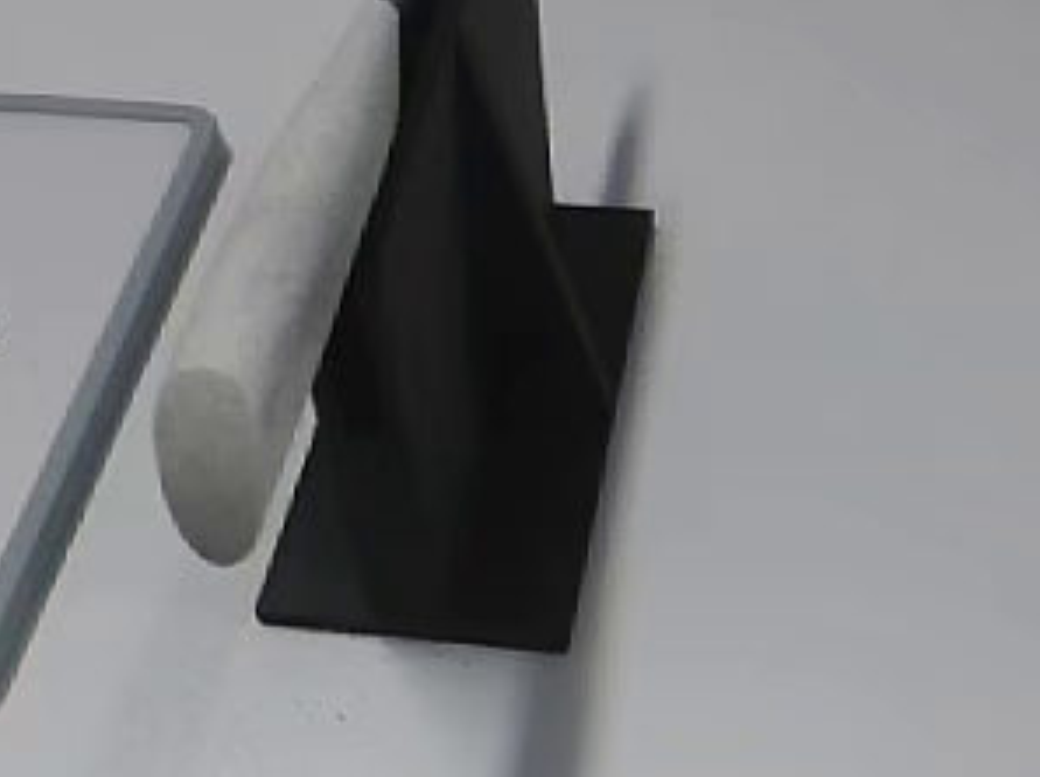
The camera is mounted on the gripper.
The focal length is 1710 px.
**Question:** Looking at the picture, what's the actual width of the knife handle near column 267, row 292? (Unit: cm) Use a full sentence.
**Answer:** For the knife handle near column 267, row 292, the width is 2.4 centimetres.

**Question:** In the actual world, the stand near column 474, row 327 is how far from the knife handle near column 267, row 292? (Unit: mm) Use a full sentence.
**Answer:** Taking depth into account, the stand near column 474, row 327 and the knife handle near column 267, row 292 are 134 millimetres apart.

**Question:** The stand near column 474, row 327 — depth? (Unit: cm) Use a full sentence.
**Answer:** From the lens, the stand near column 474, row 327 is about 41.6 centimetres away.

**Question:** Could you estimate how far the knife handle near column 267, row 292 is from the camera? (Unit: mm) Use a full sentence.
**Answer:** The z-distance from the camera to the knife handle near column 267, row 292 is 285 millimetres.

